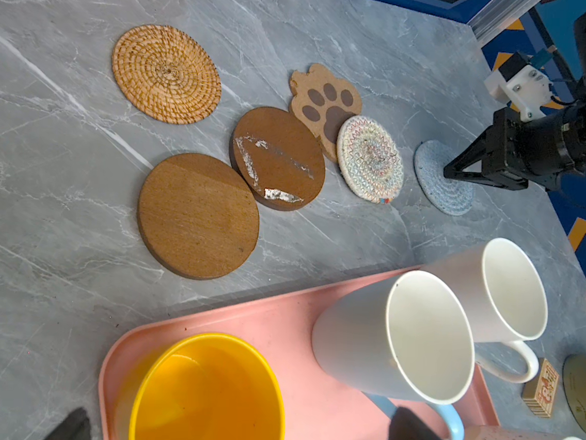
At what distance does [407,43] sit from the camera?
0.600 m

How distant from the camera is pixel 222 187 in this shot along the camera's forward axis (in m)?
0.317

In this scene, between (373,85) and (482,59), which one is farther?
(482,59)

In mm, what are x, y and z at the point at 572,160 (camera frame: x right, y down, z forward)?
(269, -54, 388)

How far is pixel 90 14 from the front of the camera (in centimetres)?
31.4

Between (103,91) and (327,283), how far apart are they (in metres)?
0.271

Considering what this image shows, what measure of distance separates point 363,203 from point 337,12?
28.5cm

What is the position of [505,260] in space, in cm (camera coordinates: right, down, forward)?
(19.4, 3.7, 35.7)

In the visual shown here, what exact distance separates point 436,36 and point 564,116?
1.090ft

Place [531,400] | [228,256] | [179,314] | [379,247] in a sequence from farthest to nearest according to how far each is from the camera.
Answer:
[531,400] → [379,247] → [228,256] → [179,314]

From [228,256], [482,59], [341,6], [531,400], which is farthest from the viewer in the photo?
[482,59]

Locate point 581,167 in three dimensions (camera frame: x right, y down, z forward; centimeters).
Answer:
(27.6, -4.7, 38.8)

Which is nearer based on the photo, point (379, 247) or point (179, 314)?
point (179, 314)

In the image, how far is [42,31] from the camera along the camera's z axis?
0.282 m

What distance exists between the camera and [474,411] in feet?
1.318

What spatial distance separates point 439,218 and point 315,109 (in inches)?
8.39

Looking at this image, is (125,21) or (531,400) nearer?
(125,21)

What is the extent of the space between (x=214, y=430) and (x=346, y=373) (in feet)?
0.363

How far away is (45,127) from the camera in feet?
0.842

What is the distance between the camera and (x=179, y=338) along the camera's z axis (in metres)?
0.258

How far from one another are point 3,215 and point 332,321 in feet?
0.865

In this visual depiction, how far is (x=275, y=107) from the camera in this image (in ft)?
1.317

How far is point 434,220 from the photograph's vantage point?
0.481 metres
